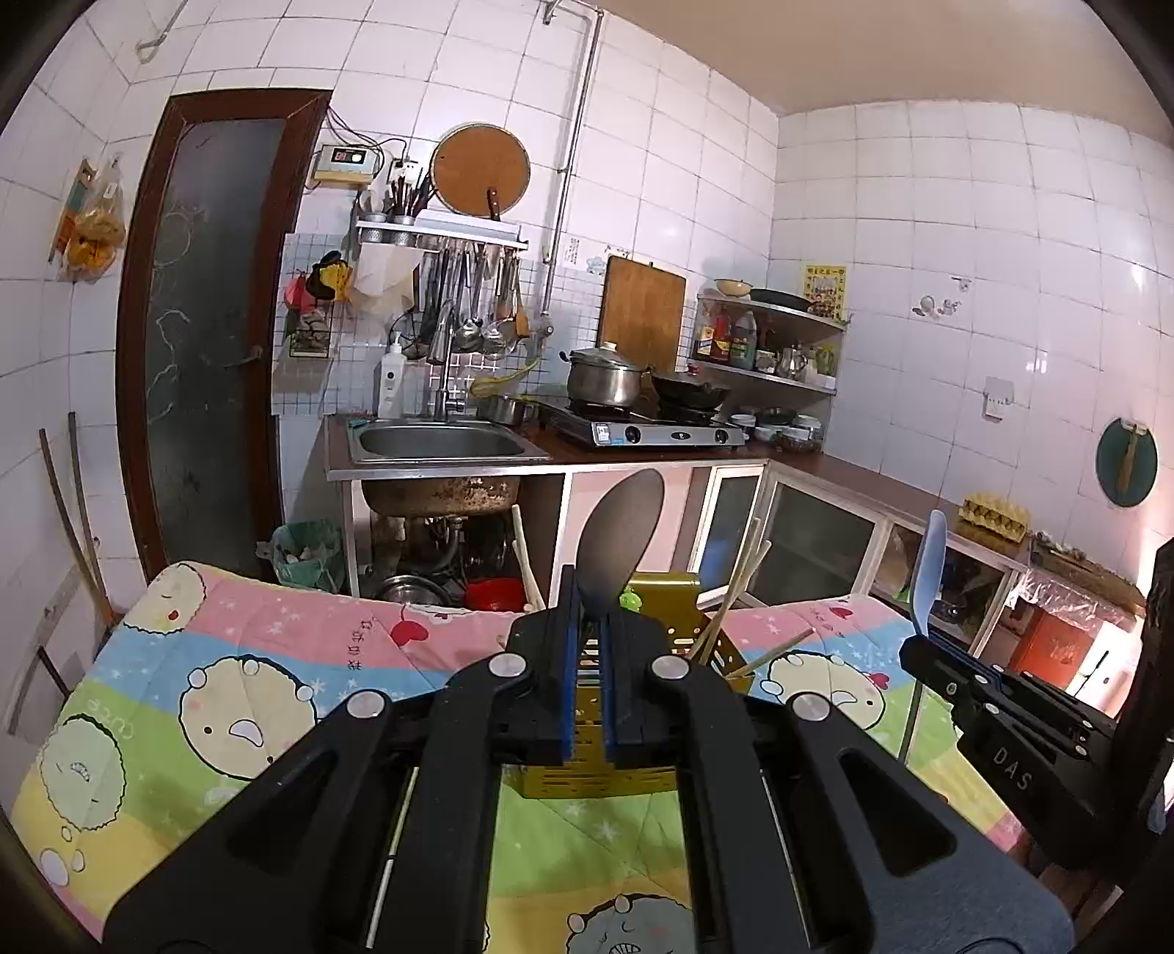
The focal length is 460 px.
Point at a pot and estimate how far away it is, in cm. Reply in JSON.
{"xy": [605, 379], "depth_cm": 140.1}
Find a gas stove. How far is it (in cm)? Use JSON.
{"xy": [593, 425], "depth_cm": 130.3}
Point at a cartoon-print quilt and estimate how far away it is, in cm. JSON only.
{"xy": [221, 667], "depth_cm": 29.2}
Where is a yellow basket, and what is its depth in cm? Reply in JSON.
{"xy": [666, 594], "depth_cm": 32.7}
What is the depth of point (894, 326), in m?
1.662
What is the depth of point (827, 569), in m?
1.482
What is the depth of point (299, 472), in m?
1.312
